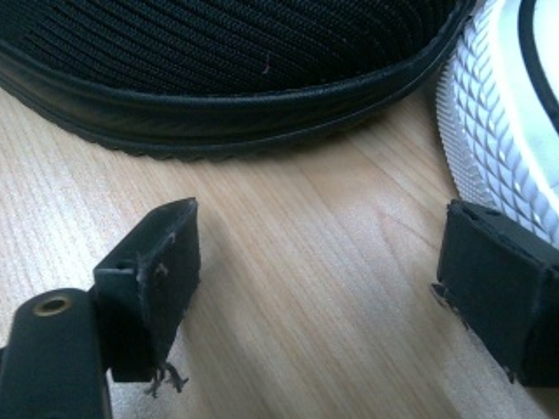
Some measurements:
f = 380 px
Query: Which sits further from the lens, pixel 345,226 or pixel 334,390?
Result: That would be pixel 345,226.
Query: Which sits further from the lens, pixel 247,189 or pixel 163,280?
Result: That would be pixel 247,189.
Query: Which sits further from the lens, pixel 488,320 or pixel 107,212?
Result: That would be pixel 107,212.
